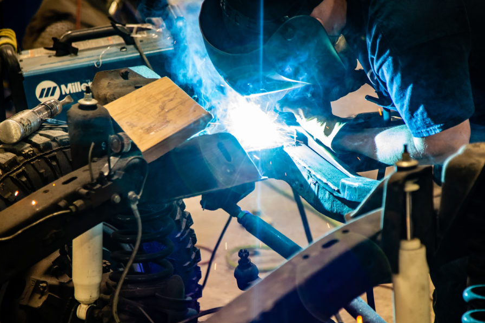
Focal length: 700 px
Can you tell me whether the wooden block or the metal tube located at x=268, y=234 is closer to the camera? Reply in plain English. Weighing the wooden block against the metal tube located at x=268, y=234 for camera distance, the nearer is the wooden block.
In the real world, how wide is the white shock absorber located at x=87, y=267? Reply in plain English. The white shock absorber located at x=87, y=267 has a width of 0.2 feet.
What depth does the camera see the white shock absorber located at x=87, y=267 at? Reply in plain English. From the viewpoint of this photo, the white shock absorber located at x=87, y=267 is 4.9 feet away.
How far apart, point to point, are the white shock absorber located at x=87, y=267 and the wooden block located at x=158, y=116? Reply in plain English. The white shock absorber located at x=87, y=267 and the wooden block located at x=158, y=116 sit about 1.2 feet from each other.
